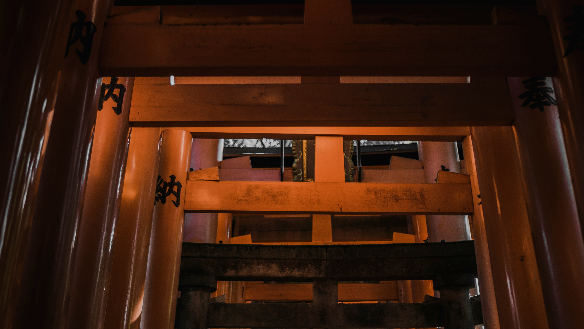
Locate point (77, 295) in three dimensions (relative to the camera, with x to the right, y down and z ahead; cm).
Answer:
(-145, 88, 314)

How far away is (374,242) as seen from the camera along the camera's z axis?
474 inches

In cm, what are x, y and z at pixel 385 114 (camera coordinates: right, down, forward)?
(72, -39, 368)

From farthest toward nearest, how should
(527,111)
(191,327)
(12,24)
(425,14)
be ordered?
(191,327) → (425,14) → (527,111) → (12,24)

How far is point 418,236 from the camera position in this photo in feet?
30.9

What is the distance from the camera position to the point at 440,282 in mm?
5709

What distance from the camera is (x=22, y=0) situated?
191cm

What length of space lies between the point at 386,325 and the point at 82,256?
11.8 feet

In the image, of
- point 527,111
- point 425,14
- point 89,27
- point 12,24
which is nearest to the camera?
point 12,24

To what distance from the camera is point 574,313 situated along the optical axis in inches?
108

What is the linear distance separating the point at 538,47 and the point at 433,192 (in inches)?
111

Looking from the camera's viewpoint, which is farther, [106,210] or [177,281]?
[177,281]

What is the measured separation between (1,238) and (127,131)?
2.24 m

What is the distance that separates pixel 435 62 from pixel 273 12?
2115mm

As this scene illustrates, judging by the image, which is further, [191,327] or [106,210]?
[191,327]

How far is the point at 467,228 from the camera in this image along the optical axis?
26.0 feet

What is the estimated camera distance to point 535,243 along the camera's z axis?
3.06 metres

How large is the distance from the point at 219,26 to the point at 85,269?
1874 millimetres

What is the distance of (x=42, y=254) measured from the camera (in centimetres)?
235

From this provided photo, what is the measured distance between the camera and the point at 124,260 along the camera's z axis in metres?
4.03

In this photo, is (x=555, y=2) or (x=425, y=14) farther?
(x=425, y=14)

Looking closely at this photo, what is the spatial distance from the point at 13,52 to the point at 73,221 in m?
1.05

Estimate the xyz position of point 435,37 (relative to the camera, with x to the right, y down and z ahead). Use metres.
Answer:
(0.87, -0.76, 2.88)
